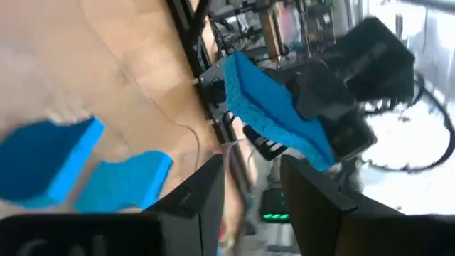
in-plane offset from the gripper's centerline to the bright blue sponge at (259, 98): right by 1.1 cm / up by 2.0 cm
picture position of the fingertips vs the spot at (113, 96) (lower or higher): lower
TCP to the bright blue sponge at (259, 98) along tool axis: 5.3 cm
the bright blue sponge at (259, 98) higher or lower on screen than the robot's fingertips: higher
